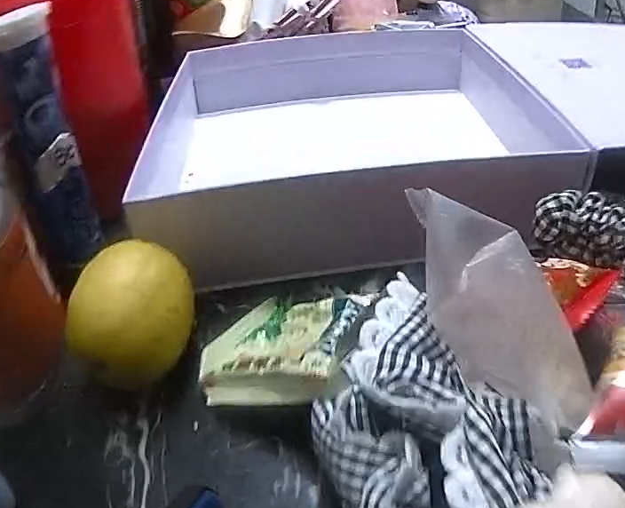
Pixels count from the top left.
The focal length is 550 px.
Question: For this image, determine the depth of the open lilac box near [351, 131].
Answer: Around 380 millimetres.

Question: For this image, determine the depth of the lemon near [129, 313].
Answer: Around 197 millimetres.

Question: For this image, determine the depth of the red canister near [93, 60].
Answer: Around 276 millimetres.

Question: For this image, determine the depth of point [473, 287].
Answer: Around 152 millimetres.

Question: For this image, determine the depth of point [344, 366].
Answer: Around 172 millimetres.

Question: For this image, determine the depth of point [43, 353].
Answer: Around 220 millimetres.

